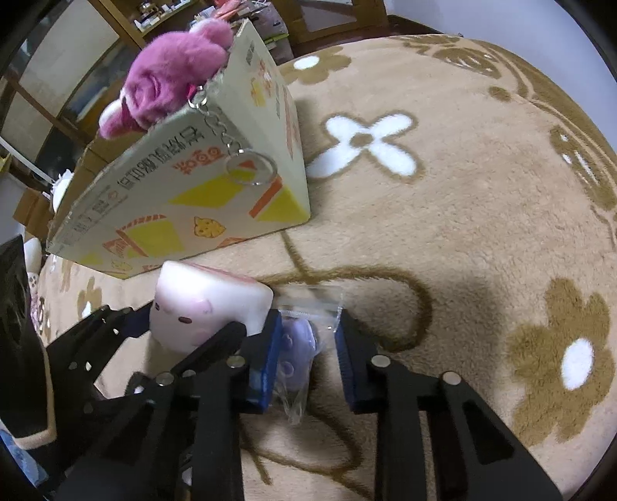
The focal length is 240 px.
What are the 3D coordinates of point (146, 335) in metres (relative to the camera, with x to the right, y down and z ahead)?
(-0.150, 0.075, 0.176)

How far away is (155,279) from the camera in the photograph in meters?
0.195

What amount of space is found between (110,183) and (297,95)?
8.25 inches

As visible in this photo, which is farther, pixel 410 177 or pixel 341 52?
pixel 341 52

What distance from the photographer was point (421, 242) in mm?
124

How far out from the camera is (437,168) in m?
0.132

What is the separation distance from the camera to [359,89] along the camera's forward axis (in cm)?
18.6

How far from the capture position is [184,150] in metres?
0.082

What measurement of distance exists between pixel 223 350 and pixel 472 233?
152 mm

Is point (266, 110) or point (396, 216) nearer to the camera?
point (266, 110)

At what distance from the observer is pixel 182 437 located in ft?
0.177

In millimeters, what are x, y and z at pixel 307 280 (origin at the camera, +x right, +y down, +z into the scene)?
(0, 15, 142)

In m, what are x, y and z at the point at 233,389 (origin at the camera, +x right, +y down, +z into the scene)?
(-0.024, 0.044, 0.066)

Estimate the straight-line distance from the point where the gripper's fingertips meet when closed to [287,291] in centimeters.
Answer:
2.4

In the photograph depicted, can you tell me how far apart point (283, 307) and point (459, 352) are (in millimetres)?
102

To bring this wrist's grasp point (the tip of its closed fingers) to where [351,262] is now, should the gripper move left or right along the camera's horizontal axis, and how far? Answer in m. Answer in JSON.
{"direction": "right", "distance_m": 0.024}

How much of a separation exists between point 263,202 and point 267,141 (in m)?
0.037

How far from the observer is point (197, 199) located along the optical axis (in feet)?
0.380

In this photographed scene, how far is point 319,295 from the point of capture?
135 millimetres

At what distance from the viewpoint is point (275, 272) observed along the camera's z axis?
0.153m

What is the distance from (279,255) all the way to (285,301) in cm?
3.2

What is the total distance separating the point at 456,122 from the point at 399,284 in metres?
0.135

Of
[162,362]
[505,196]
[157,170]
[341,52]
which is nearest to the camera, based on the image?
[157,170]

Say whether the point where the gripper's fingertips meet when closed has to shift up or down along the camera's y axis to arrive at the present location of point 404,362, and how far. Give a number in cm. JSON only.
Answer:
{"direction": "down", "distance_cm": 1.9}

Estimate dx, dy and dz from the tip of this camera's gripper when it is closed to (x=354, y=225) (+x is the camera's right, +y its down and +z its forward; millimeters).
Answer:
(28, -55, 14)

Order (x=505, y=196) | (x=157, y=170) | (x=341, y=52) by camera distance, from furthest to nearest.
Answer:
(x=341, y=52) > (x=505, y=196) > (x=157, y=170)
